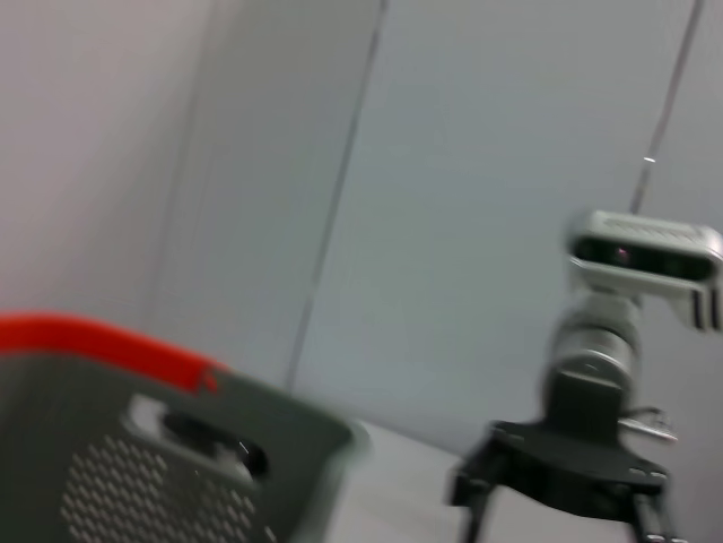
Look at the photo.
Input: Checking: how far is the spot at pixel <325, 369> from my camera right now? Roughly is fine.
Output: Around 0.94 meters.
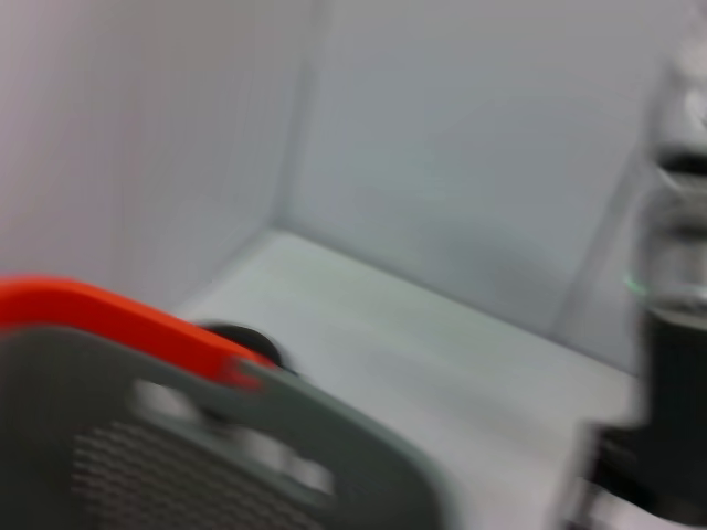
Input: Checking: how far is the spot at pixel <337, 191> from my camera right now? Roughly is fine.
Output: Around 0.81 meters.
